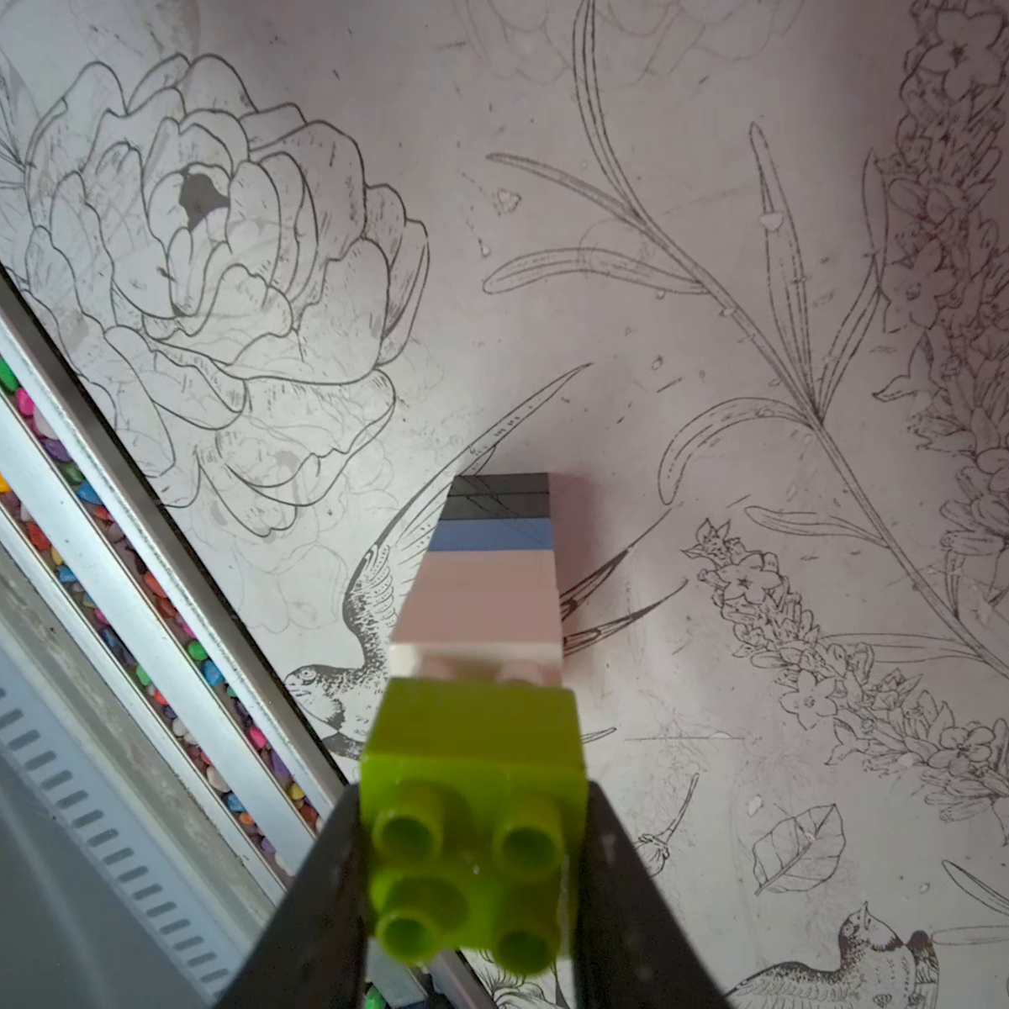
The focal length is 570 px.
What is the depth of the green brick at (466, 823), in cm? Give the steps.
Physical size ≈ 2.9 cm
Edges: (361, 813), (582, 835)
Apparent size = √((582 − 361)² + (835 − 813)²) = 222 px
Distance from the camera = focal length × physical size ÷ apparent size = 570 × 2.9 ÷ 222 = 7.4 cm
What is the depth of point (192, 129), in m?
0.169
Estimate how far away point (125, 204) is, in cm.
17.7
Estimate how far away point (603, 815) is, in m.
0.083
